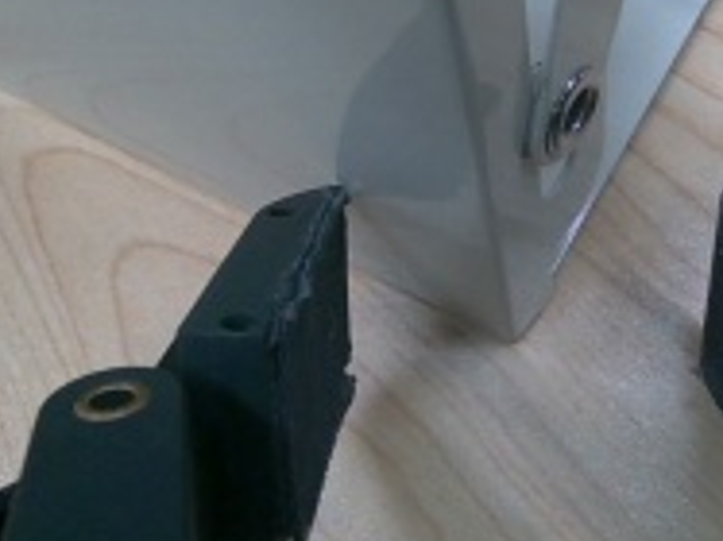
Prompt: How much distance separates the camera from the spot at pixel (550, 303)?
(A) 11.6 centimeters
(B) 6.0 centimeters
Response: (A) 11.6 centimeters

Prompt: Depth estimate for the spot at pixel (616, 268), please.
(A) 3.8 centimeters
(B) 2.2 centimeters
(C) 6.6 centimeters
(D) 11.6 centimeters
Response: (D) 11.6 centimeters

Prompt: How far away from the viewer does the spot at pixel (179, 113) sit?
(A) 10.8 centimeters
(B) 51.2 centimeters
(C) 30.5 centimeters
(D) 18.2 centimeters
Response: (A) 10.8 centimeters

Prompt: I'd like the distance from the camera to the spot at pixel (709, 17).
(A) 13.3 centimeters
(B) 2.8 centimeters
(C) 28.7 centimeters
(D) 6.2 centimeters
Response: (A) 13.3 centimeters

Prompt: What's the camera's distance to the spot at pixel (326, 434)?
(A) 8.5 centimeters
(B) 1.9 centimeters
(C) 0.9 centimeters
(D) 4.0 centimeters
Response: (A) 8.5 centimeters

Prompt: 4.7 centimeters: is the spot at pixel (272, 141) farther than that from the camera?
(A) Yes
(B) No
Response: (A) Yes

